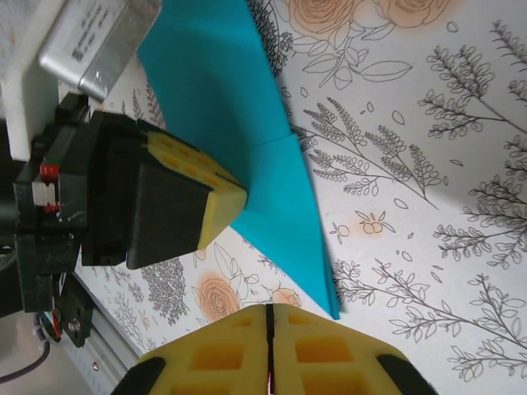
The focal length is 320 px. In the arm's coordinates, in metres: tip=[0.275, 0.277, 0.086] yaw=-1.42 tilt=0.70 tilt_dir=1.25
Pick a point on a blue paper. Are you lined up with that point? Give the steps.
Blue paper: at (202, 55)
Spot straight below the gripper: (362, 252)
Gap right in the image ≈ -0.098 m
Gap up in the image ≈ 0.106 m
Image right, in the arm's axes = (cos(yaw), sin(yaw)) = (cos(-1.42), sin(-1.42)) = (0.150, -0.989)
Image up, in the arm's axes = (-sin(yaw), cos(yaw)) = (0.989, 0.150)
Move = gap right × image right + gap up × image up = -0.098 × (0.150, -0.989) + 0.106 × (0.989, 0.150) = (0.090, 0.113) m
Goal = tip + move = (0.275, 0.277) + (0.090, 0.113) = (0.365, 0.390) m
Distance to move = √(0.090² + 0.113²) = 0.144 m
Lined up (within 0.02 m)? 0.144 ≥ 0.02, so no
